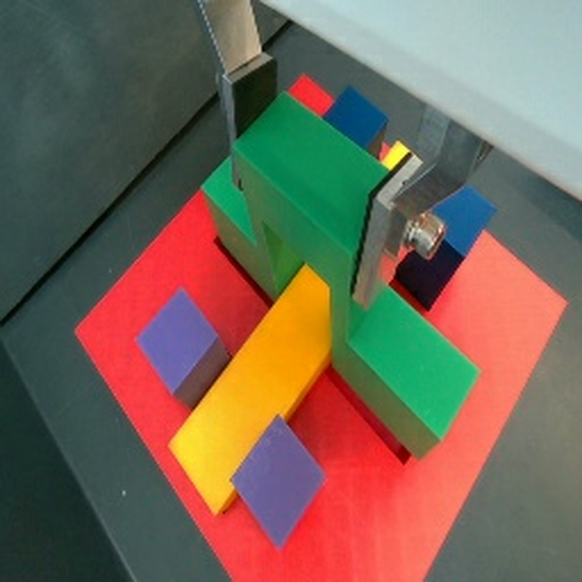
Input: What depth would a depth sensor at the camera report for the point at <344, 444>?
(A) 20.8 cm
(B) 11.7 cm
(C) 3.7 cm
(D) 6.6 cm
Output: A
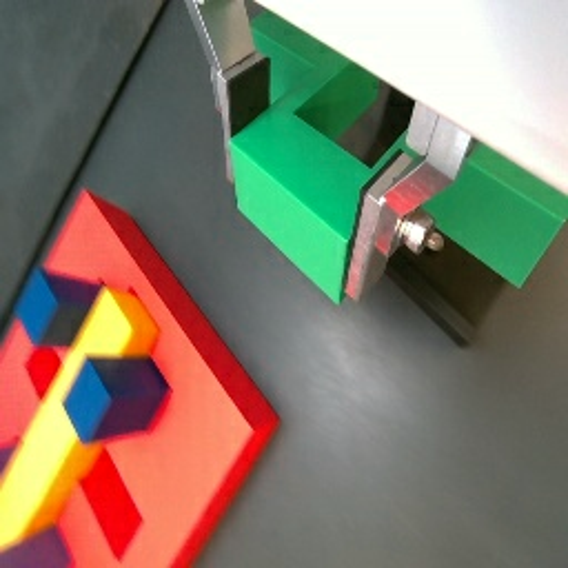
Input: What depth would a depth sensor at the camera report for the point at <43, 23>?
(A) 19.7 cm
(B) 35.0 cm
Output: B
